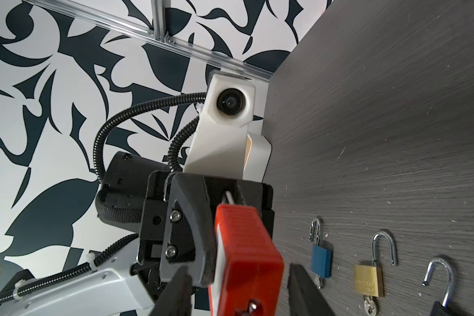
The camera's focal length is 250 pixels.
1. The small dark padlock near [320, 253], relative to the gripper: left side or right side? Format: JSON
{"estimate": "right"}
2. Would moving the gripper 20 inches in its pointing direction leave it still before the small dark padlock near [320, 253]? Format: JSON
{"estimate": false}
